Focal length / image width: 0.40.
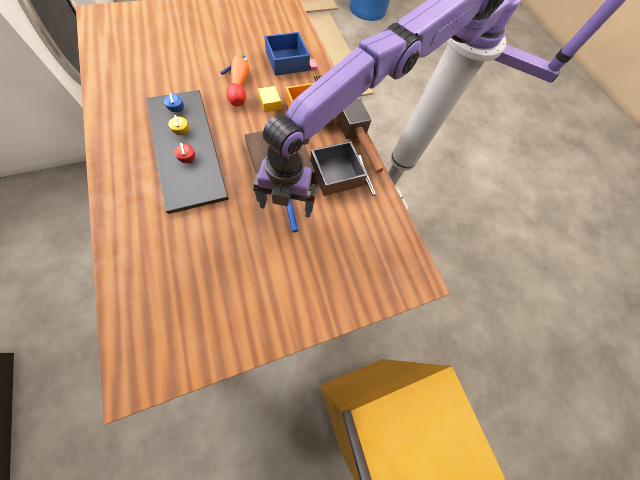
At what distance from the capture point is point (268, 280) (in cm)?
59.3

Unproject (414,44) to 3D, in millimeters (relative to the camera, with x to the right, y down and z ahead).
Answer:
(157, -325, 452)

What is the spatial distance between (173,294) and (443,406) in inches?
28.53

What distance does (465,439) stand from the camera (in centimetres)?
69.2

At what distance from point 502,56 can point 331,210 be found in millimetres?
658

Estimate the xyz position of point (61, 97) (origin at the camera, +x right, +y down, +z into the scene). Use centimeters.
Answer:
(-117.4, -64.7, 123.3)

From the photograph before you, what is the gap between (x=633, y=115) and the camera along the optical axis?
216.8 cm

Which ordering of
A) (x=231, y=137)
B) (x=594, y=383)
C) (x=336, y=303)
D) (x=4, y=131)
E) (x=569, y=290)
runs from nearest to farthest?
(x=336, y=303) → (x=231, y=137) → (x=4, y=131) → (x=594, y=383) → (x=569, y=290)

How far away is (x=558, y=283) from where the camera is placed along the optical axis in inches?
61.98

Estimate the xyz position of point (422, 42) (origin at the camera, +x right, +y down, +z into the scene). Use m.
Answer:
(0.181, -0.348, 0.478)

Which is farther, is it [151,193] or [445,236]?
[445,236]

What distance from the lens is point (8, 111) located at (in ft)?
3.977

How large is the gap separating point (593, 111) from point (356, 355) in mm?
2710

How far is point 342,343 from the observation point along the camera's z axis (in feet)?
4.382

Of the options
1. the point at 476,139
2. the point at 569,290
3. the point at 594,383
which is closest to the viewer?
the point at 594,383

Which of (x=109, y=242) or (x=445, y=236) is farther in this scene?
(x=445, y=236)

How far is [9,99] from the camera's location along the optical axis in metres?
1.173

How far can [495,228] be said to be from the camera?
167.3 centimetres

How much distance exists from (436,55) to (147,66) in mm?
2308

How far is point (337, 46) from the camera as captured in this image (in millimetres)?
2138

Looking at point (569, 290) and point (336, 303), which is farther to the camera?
point (569, 290)

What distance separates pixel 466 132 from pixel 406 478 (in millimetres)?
2056

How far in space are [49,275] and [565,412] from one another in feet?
8.511
